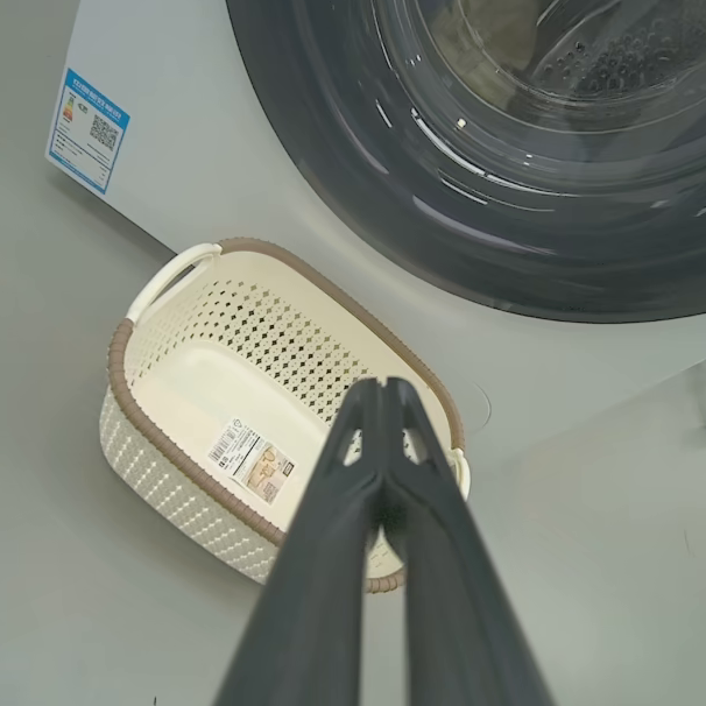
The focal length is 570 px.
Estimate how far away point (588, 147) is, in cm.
43.1
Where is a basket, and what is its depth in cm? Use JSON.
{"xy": [181, 372], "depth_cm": 56.5}
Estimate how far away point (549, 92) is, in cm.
42.2
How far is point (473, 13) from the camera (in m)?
0.406
